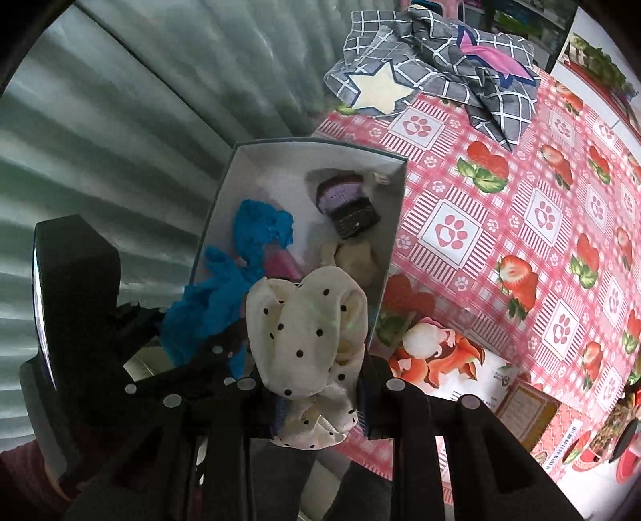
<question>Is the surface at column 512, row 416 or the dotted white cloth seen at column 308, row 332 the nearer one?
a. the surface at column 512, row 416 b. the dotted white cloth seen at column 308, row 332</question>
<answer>b.</answer>
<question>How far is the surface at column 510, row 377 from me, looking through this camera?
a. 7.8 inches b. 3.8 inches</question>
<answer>a.</answer>
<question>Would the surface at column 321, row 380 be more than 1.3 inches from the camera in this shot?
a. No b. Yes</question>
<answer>b.</answer>
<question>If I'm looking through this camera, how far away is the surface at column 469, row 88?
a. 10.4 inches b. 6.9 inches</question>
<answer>a.</answer>
